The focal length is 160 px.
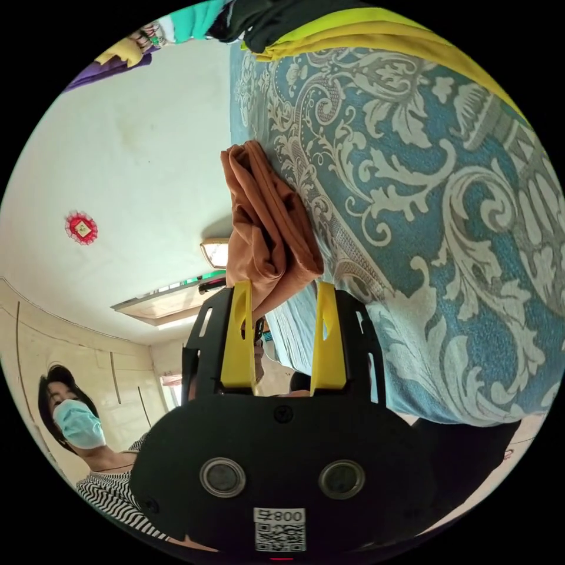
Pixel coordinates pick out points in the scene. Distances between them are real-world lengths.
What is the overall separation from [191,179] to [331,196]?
3.130 ft

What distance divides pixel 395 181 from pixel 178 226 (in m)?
1.231

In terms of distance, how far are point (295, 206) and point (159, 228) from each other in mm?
1148

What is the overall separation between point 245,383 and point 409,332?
0.093m

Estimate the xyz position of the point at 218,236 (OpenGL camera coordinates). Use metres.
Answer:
(-0.491, 0.390, -1.186)

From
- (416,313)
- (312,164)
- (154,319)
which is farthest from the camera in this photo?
(154,319)

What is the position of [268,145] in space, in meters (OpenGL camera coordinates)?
(-0.025, 0.244, -0.223)

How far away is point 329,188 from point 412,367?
149 mm

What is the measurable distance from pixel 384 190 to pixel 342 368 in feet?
0.317

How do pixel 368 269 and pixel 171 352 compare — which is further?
pixel 171 352

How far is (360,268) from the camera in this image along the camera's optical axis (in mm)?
115

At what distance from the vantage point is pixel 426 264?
0.062 meters

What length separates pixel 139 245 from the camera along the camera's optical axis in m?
0.925

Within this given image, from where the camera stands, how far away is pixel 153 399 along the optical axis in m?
2.421

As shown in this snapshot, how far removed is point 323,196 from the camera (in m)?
0.137

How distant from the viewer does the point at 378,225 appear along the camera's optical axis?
88mm

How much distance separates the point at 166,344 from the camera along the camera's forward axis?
3.117m

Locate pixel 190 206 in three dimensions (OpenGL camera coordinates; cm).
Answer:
(-57.3, 50.1, -86.7)

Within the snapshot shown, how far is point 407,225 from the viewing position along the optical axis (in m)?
0.068

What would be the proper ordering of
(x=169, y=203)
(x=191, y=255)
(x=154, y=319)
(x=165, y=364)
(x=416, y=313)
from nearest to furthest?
(x=416, y=313) → (x=169, y=203) → (x=191, y=255) → (x=154, y=319) → (x=165, y=364)

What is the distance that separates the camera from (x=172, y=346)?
3.116m

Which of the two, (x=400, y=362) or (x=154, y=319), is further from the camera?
(x=154, y=319)

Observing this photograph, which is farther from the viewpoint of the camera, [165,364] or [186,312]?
[165,364]
